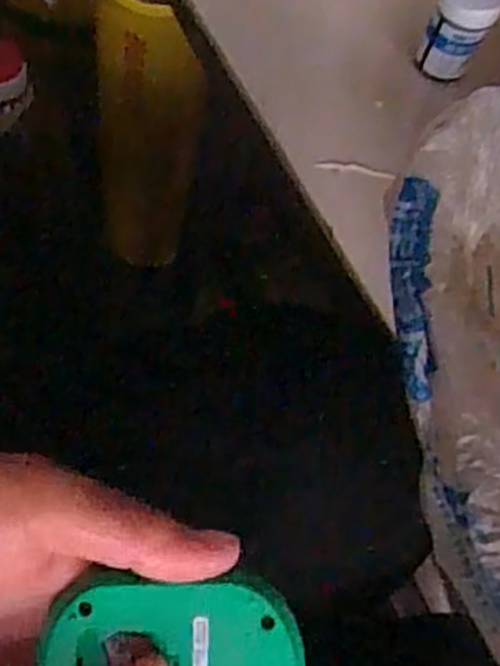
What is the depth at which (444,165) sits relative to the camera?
31.8 cm

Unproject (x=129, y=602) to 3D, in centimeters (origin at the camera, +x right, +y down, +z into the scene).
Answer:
(-3.5, 7.5, 23.9)

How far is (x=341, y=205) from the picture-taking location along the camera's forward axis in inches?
26.12

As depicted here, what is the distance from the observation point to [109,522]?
0.235 m

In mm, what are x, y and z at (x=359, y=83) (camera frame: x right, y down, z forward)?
(78, -181, 592)

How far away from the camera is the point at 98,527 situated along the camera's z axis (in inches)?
9.24

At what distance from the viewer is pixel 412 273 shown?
0.298m

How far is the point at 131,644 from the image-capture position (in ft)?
0.784

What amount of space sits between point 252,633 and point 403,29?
44.1 centimetres

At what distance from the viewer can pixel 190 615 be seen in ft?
0.785

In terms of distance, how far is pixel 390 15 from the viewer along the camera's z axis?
0.546 metres

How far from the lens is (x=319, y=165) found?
0.646 metres

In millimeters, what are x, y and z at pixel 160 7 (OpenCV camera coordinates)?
(-62, -225, 545)
